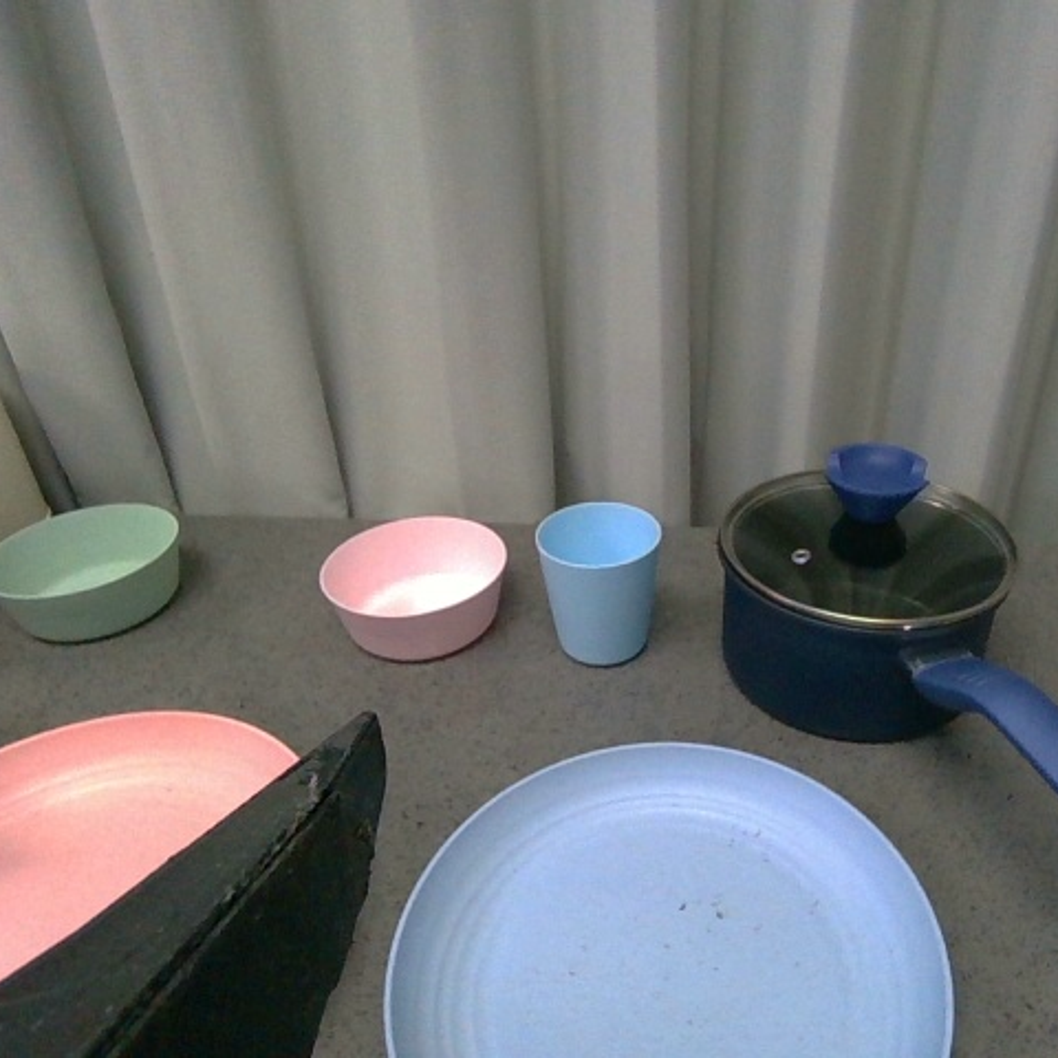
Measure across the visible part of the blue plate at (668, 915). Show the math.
Real size: about 22.4 cm
Edge pixels: (408, 900), (929, 900)
Size in pixels = 929 - 408 = 521 px
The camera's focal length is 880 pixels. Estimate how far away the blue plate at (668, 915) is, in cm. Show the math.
Distance = focal length * real size / size in pixels = 880 * 22.4 / 521 = 37.8 cm
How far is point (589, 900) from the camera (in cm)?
40.2
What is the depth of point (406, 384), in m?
0.662
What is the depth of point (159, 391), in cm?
68.0
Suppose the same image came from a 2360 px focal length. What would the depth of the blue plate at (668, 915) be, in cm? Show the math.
Distance = focal length * real size / size in pixels = 2360 * 22.4 / 521 = 101.5 cm
